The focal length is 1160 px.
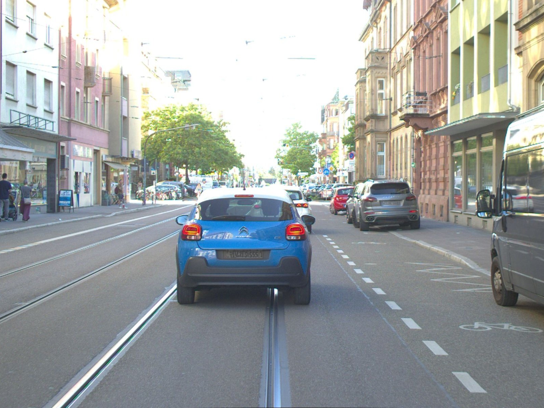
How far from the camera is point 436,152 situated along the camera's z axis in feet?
172

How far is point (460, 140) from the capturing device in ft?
145

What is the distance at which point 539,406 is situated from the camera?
27.2 ft

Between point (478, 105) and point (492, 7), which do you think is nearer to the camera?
point (492, 7)

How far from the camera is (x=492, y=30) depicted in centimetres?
3729

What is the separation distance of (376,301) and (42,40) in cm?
4114

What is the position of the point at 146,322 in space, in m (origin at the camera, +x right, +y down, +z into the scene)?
(-1.40, 1.31, 12.97)

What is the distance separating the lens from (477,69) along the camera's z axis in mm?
40673

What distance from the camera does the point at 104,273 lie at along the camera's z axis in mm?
20009

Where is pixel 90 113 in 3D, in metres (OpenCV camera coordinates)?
(-10.46, -5.18, 67.14)

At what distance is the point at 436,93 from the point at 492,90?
444 inches

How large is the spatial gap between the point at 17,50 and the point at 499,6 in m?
22.1

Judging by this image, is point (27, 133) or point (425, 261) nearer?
point (425, 261)

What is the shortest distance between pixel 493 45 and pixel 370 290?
2252cm

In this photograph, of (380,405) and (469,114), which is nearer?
(380,405)

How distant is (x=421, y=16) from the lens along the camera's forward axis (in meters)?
58.4

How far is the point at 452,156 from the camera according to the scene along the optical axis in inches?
1837

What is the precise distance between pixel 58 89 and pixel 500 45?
27.3 m

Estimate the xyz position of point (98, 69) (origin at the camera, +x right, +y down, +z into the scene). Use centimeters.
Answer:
(-1030, -794, 6926)

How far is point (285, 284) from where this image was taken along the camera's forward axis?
13.9 meters

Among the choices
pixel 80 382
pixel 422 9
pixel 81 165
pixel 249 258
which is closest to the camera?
pixel 80 382

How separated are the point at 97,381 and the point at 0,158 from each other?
39.1 m

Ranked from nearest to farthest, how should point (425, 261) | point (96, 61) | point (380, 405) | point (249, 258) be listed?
point (380, 405)
point (249, 258)
point (425, 261)
point (96, 61)
